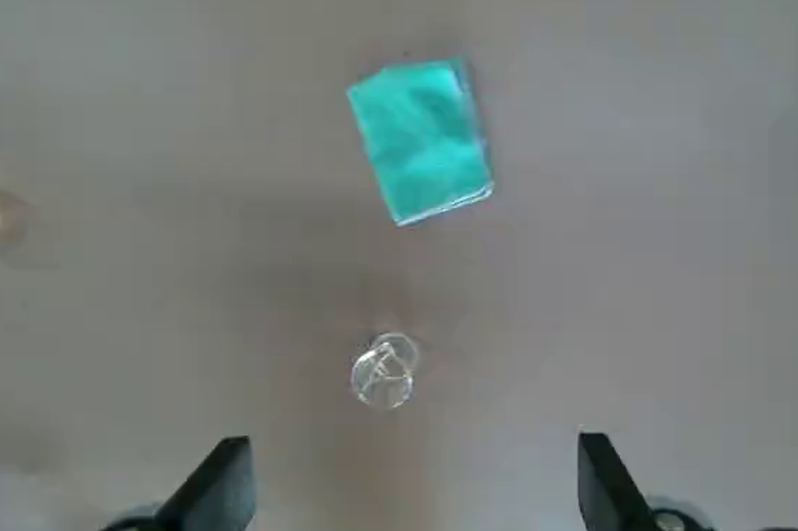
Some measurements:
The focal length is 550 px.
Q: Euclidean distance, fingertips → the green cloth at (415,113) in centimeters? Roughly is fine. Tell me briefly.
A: Close to 43cm.
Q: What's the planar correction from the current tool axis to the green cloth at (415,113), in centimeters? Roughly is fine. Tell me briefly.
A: Move the gripper 3cm to the left and 14cm up.
